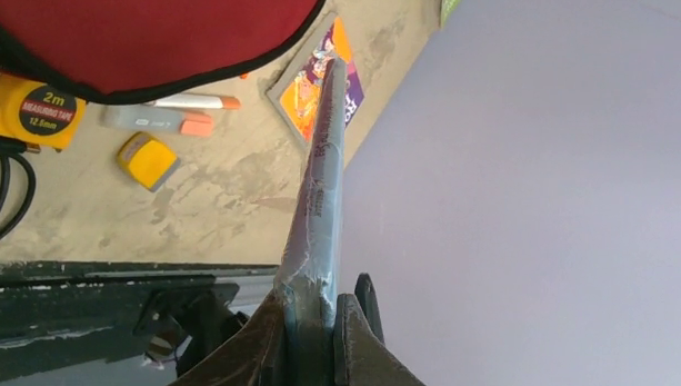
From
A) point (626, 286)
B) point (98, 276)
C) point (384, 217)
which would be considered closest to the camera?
point (98, 276)

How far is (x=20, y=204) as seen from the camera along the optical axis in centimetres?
38.4

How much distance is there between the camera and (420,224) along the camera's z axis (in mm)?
885

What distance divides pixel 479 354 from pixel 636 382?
24.1 cm

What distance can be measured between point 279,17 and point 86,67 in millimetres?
161

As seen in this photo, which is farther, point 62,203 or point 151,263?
point 151,263

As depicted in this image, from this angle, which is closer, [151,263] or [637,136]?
[151,263]

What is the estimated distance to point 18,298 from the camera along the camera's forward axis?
0.428m

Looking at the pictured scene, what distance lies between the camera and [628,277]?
0.761m

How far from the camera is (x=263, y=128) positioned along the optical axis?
0.606 metres

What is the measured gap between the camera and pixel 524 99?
2.816 feet

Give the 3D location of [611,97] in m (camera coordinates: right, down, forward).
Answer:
(0.458, -0.161, 0.811)

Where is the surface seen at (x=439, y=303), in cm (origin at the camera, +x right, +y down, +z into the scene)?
(17.8, 19.8, 85.3)

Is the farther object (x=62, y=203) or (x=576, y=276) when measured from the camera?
(x=576, y=276)

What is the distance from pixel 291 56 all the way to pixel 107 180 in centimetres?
25.2

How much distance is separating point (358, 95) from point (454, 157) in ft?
0.804

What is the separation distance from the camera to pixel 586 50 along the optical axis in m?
0.837

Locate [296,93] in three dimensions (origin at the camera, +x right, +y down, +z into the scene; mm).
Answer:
(-54, -119, 585)

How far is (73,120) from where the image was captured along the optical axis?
0.360m

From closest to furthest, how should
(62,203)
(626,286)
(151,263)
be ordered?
(62,203) → (151,263) → (626,286)

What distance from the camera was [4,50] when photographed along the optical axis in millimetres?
249

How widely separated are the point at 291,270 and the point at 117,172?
0.391 meters
